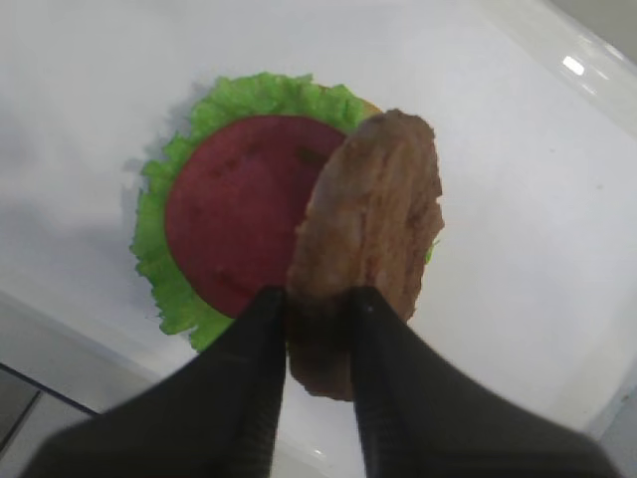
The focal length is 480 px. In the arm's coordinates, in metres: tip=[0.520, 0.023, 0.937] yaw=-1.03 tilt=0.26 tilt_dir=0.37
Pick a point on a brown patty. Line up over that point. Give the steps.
Brown patty: at (370, 228)
Going straight down, the gripper lands at: (319, 323)
Error right in the image ≈ 0.013 m
Error up in the image ≈ 0.025 m
Image right, in the arm's axes = (cos(yaw), sin(yaw)) = (cos(-1.03), sin(-1.03)) = (0.515, -0.857)
Image up, in the arm's axes = (-sin(yaw), cos(yaw)) = (0.857, 0.515)
Move = error right × image right + error up × image up = 0.013 × (0.515, -0.857) + 0.025 × (0.857, 0.515) = (0.028, 0.002) m
Target = tip + move = (0.520, 0.023) + (0.028, 0.002) = (0.548, 0.025) m
Distance to move = √(0.028² + 0.002²) = 0.028 m
Lined up before the move (within 0.02 m)? 0.028 ≥ 0.02, so no
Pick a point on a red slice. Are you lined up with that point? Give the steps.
Red slice: at (242, 189)
Going straight down, the gripper lands at: (319, 323)
Error right in the image ≈ -0.026 m
Error up in the image ≈ 0.030 m
Image right, in the arm's axes = (cos(yaw), sin(yaw)) = (cos(-1.03), sin(-1.03)) = (0.515, -0.857)
Image up, in the arm's axes = (-sin(yaw), cos(yaw)) = (0.857, 0.515)
Move = error right × image right + error up × image up = -0.026 × (0.515, -0.857) + 0.030 × (0.857, 0.515) = (0.012, 0.038) m
Target = tip + move = (0.520, 0.023) + (0.012, 0.038) = (0.532, 0.061) m
Distance to move = √(0.012² + 0.038²) = 0.040 m
Lined up (within 0.02 m)? 0.040 ≥ 0.02, so no
